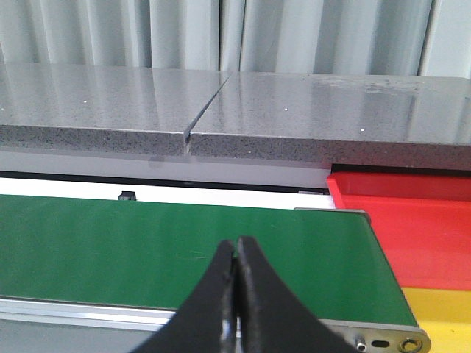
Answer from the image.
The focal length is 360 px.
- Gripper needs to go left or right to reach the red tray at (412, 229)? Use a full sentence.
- From the hand's current position, the red tray at (412, 229) is to the right.
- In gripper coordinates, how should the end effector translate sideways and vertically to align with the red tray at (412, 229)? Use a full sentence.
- To center the red tray at (412, 229) on the tool axis, the gripper moves 23.4 cm right and 17.7 cm down.
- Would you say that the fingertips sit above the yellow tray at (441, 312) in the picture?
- Yes.
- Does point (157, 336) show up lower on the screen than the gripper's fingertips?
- Yes.
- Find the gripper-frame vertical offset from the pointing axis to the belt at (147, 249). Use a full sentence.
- The up/down offset of the belt at (147, 249) from the tool axis, in gripper coordinates, is 11.0 cm down.
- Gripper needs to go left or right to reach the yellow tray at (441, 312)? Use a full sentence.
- From the hand's current position, the yellow tray at (441, 312) is to the right.
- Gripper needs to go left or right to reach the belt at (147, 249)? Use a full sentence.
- From the hand's current position, the belt at (147, 249) is to the left.
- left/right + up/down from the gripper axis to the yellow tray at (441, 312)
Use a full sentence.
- The alignment correction needed for the yellow tray at (441, 312) in gripper coordinates is 18.8 cm right and 17.2 cm down.
